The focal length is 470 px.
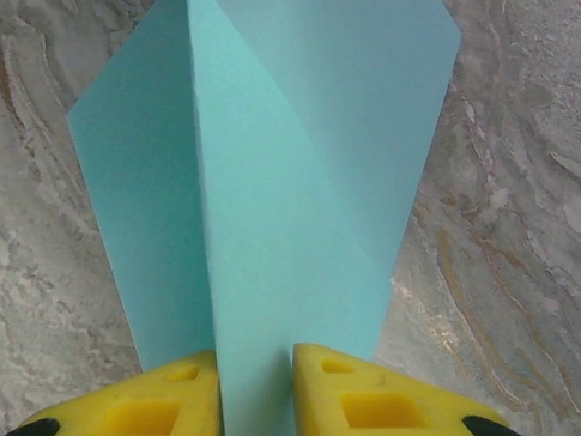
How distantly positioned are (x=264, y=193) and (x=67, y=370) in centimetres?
5.9

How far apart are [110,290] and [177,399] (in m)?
0.047

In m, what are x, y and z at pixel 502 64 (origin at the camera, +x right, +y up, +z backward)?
(0.080, 0.058, -0.179)

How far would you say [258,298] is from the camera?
8.8cm

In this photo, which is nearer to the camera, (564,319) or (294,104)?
(294,104)

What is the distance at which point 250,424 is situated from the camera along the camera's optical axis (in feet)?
0.281

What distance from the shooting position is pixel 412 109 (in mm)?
147

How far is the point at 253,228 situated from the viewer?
8.9cm

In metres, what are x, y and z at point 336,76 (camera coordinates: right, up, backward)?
(0.011, 0.036, -0.116)

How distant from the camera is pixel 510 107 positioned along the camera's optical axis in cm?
17.3

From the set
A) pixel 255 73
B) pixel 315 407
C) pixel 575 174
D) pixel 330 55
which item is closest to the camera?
pixel 315 407

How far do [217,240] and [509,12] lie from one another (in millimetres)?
172

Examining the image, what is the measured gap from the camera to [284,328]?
0.094 metres

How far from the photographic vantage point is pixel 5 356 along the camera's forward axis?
9.8 cm

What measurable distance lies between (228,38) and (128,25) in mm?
60

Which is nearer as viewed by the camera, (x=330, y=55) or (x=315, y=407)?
(x=315, y=407)

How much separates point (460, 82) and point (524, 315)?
81 mm

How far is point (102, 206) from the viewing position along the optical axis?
0.370ft

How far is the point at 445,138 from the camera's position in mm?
158

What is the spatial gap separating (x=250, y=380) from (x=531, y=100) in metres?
0.152

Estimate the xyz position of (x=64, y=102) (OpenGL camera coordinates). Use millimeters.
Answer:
(-60, 31, -118)

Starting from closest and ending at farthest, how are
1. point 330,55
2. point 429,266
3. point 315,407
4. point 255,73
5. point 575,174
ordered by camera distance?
point 315,407, point 255,73, point 330,55, point 429,266, point 575,174

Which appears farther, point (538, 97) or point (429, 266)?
point (538, 97)
